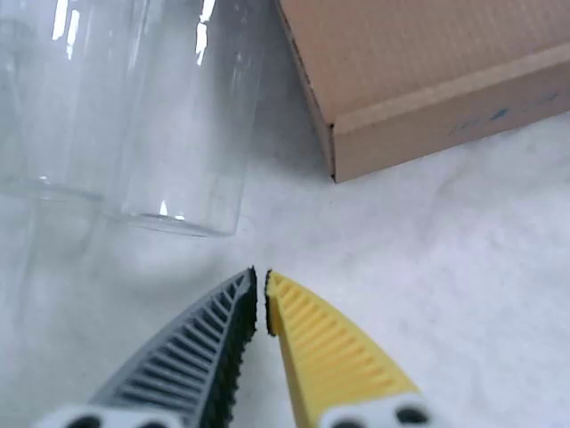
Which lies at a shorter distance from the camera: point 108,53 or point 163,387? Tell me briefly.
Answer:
Weighing point 108,53 against point 163,387 for camera distance, the nearer is point 163,387.
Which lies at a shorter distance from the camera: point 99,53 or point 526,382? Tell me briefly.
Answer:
Weighing point 99,53 against point 526,382 for camera distance, the nearer is point 526,382.
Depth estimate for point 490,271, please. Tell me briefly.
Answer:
The range from the camera to point 490,271 is 0.152 metres.
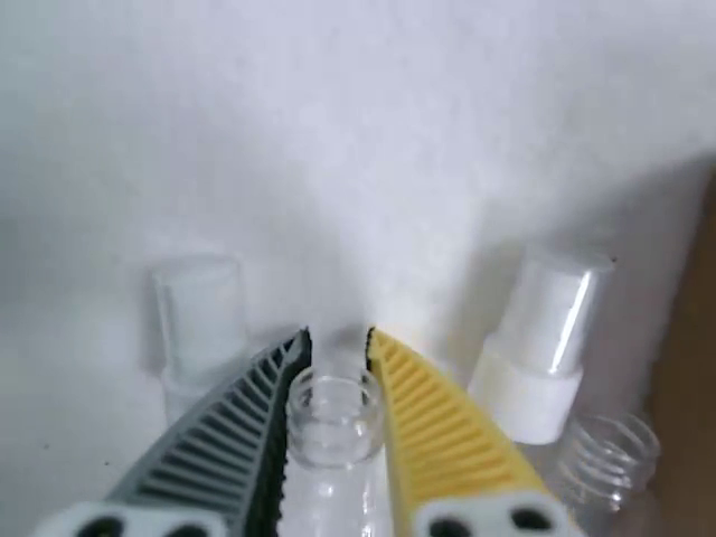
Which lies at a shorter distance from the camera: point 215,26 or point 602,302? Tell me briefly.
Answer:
Weighing point 215,26 against point 602,302 for camera distance, the nearer is point 215,26.
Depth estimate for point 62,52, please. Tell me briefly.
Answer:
The range from the camera to point 62,52 is 0.100 metres.
